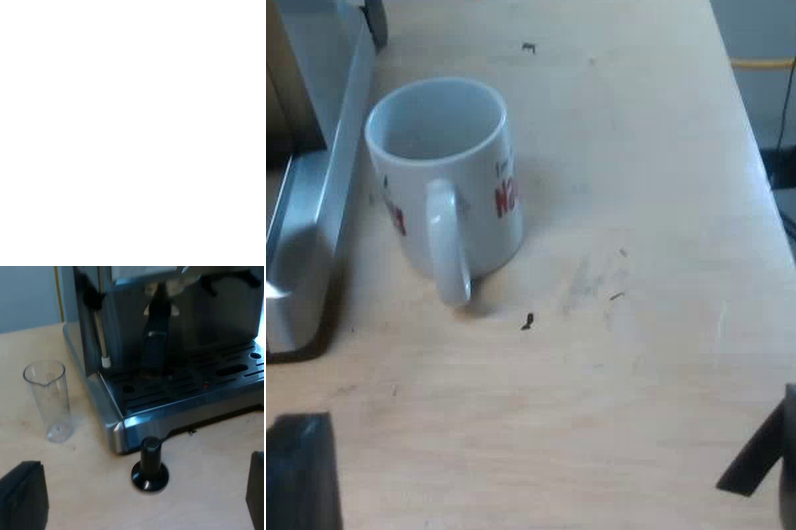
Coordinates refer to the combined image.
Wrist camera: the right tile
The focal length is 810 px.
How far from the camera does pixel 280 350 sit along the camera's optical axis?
455 millimetres

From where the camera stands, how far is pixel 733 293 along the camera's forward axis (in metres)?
0.475

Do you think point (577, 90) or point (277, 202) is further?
point (577, 90)

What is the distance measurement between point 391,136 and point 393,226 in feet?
0.259

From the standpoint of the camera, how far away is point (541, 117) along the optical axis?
61.0 cm

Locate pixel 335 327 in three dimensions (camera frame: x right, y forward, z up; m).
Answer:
(-0.117, 0.488, -0.037)

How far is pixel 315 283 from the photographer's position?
0.464m

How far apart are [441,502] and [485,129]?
0.218 meters

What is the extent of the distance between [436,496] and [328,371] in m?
0.106

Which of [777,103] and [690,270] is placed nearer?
[690,270]

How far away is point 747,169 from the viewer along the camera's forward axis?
548mm

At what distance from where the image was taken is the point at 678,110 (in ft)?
1.964

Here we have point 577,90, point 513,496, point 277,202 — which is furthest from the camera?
point 577,90

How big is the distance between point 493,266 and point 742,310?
151 mm

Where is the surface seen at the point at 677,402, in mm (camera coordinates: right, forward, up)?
(77, 429, -73)

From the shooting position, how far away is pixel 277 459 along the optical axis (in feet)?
0.305

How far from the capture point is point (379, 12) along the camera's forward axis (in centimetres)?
68.1
